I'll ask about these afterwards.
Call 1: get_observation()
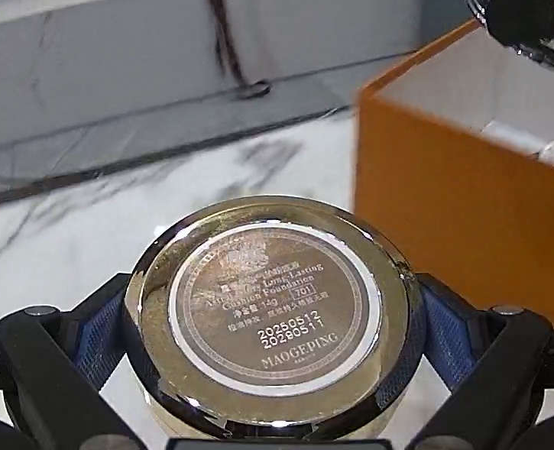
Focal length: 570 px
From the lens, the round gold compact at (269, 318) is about 12.7 centimetres away.
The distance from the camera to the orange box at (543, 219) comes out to 24.3 centimetres.
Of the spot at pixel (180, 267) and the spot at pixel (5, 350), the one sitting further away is the spot at pixel (180, 267).
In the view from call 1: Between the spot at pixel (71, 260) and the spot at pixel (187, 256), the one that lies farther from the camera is the spot at pixel (71, 260).
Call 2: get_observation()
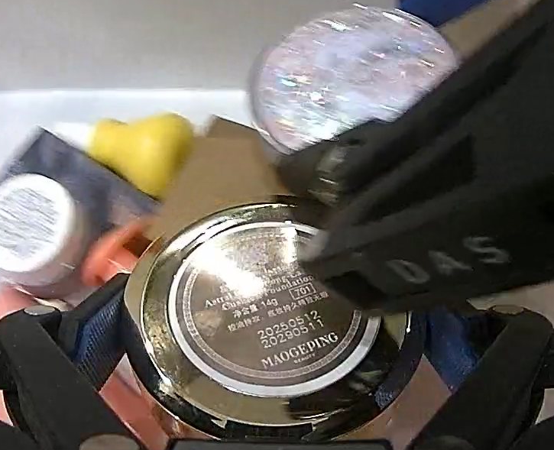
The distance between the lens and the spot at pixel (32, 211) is 18.5 centimetres.
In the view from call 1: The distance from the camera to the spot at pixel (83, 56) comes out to 118.8 centimetres.
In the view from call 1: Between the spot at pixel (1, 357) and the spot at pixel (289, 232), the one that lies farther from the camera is the spot at pixel (289, 232).
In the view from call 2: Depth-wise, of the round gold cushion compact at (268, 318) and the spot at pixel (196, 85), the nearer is the round gold cushion compact at (268, 318).
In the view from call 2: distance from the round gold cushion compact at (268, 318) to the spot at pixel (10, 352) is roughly 5.7 centimetres
